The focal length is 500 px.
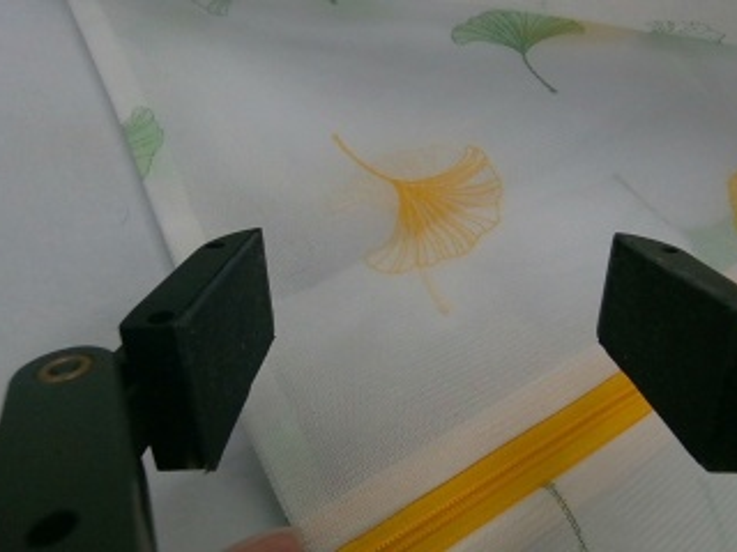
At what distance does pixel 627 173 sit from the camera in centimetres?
16.8

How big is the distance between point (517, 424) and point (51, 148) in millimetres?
164

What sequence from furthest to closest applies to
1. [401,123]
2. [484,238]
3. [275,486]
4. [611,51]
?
[611,51] → [401,123] → [484,238] → [275,486]

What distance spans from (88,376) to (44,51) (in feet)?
0.566

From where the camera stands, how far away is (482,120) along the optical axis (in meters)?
0.176

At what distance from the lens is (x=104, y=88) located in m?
0.180

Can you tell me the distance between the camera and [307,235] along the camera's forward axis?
0.150 metres

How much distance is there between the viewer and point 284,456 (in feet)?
0.387

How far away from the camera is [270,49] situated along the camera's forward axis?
0.630 feet

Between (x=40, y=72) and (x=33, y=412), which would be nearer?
(x=33, y=412)

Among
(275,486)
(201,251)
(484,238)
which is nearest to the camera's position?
(201,251)

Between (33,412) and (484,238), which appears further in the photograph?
(484,238)

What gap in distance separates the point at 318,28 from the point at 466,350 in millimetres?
144

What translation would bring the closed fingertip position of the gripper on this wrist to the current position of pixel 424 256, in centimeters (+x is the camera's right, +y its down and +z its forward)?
(0.5, -0.1, 4.1)

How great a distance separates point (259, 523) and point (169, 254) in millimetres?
77

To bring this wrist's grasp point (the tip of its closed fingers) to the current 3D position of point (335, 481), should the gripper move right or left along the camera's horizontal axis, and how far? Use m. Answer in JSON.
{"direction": "left", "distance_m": 0.020}

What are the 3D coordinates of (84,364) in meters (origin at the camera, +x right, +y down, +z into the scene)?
(-0.038, 0.012, 0.069)

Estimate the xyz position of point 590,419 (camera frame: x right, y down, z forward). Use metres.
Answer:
(0.057, 0.037, 0.124)

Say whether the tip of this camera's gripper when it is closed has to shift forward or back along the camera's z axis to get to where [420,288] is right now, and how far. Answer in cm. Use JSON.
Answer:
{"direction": "forward", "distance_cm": 3.5}

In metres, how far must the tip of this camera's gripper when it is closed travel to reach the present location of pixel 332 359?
0.041

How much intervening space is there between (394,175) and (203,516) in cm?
10.9

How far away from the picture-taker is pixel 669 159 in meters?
0.171

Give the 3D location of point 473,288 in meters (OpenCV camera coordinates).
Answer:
(0.031, 0.004, 0.143)

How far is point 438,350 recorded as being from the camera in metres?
0.133

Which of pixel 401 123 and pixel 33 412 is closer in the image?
pixel 33 412

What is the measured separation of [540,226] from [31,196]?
0.155 metres

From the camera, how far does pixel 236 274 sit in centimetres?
8.5
